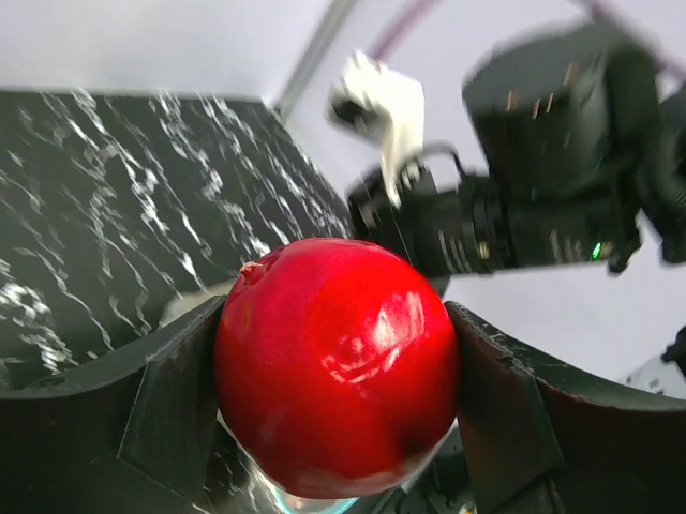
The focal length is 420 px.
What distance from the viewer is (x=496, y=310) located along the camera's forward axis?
0.799 metres

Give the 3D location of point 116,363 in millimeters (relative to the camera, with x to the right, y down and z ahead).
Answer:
(-44, 20, 80)

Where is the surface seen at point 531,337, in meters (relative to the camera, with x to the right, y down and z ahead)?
(0.348, 0.144, 0.775)

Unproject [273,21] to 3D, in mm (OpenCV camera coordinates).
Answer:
(-131, -444, 770)

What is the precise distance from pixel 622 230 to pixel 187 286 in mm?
484

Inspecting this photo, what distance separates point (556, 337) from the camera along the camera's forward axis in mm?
747

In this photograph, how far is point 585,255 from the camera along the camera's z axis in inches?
8.44

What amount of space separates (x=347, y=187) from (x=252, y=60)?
315mm

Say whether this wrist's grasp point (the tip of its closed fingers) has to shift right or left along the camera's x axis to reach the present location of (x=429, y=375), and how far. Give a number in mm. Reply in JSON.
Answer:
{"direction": "right", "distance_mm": 22}

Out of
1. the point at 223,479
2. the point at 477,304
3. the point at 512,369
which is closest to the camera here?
the point at 512,369

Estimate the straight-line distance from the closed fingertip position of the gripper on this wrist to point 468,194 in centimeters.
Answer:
13.0

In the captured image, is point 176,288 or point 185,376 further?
point 176,288

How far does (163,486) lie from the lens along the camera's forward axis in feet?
0.240

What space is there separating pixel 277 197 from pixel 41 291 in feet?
1.310

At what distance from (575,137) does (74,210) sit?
55.5 cm

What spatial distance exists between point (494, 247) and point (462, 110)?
0.579m

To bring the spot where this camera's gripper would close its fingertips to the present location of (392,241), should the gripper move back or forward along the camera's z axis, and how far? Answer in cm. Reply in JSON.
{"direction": "forward", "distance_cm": 10.4}

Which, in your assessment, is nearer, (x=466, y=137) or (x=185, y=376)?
(x=185, y=376)

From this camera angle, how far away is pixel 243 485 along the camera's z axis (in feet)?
1.438

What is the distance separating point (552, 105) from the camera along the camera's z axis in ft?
0.536

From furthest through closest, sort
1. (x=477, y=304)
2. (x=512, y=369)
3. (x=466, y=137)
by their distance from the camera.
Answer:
1. (x=477, y=304)
2. (x=466, y=137)
3. (x=512, y=369)

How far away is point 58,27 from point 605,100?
0.672 meters

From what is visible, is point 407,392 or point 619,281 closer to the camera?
point 407,392

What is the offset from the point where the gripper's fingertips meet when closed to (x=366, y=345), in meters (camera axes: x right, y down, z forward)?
(0.007, -0.001, -0.057)

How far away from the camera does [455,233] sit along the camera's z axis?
0.789 feet

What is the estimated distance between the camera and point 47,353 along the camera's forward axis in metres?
0.410

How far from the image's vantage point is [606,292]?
26.65 inches
